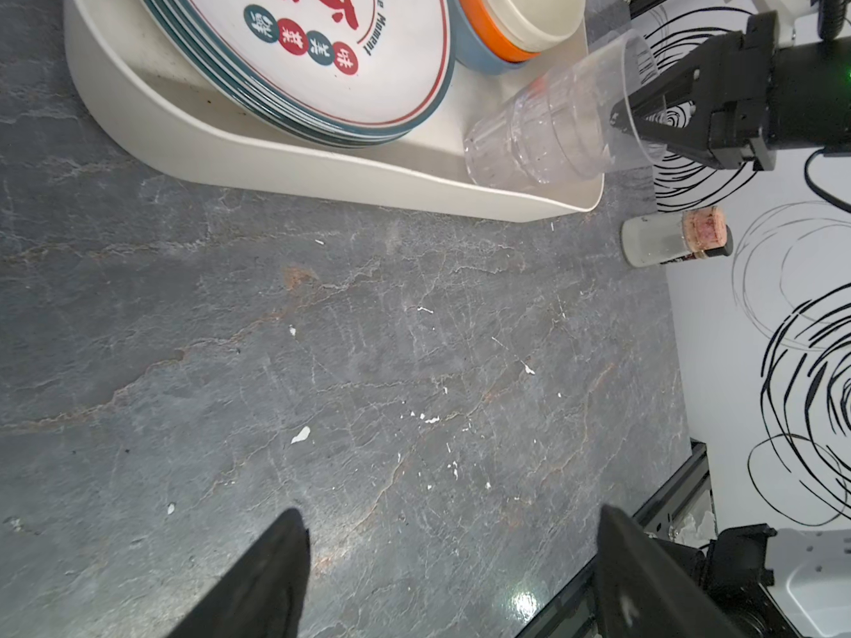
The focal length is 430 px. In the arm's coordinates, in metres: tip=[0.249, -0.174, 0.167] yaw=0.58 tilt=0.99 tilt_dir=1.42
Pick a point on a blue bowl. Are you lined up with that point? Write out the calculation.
Blue bowl: pixel (474, 54)
Where the gripper would land if lowered vertically: (206, 450)
Gap right in the image ≈ 0.154 m
Gap up in the image ≈ 0.266 m
Image right, in the arm's axes = (cos(yaw), sin(yaw)) = (cos(0.58), sin(0.58)) = (0.836, 0.548)
Image up, in the arm's axes = (-sin(yaw), cos(yaw)) = (-0.548, 0.836)
Move = gap right * image right + gap up * image up = 0.154 * (0.836, 0.548) + 0.266 * (-0.548, 0.836) = (-0.017, 0.307) m
Target = tip + move = (0.249, -0.174) + (-0.017, 0.307) = (0.232, 0.133) m
Distance to move = sqrt((-0.017)^2 + 0.307^2) = 0.307 m
Lined up (within 0.02 m)? 0.307 >= 0.02, so no
